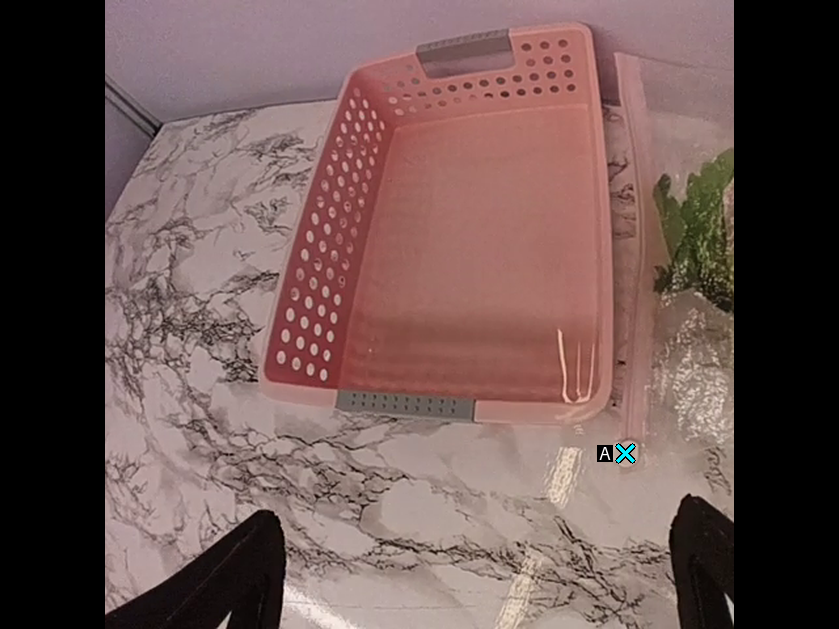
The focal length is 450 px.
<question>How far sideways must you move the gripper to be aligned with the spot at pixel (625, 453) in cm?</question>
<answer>right by 8.9cm</answer>
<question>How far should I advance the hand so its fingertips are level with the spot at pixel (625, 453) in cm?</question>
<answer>approximately 11.9cm</answer>
